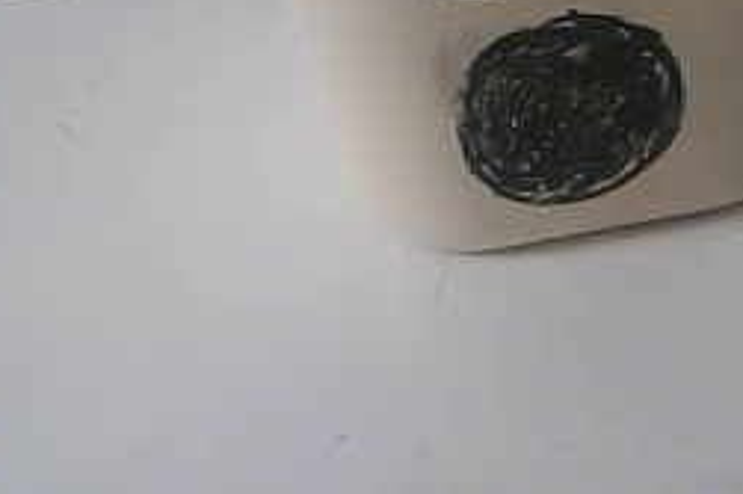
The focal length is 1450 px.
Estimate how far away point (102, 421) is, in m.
0.43
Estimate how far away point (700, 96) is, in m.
0.44
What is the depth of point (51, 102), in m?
0.62
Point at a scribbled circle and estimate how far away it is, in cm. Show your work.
Pixel: (572, 99)
Endpoints: (464, 146), (679, 71)
Size in the image = √((679 - 464)² + (146 - 71)²) = 228 px
Actual size ≈ 6.8 cm
Distance = focal length · actual size / size in the image = 1450 · 6.8 / 228 = 43.2 cm
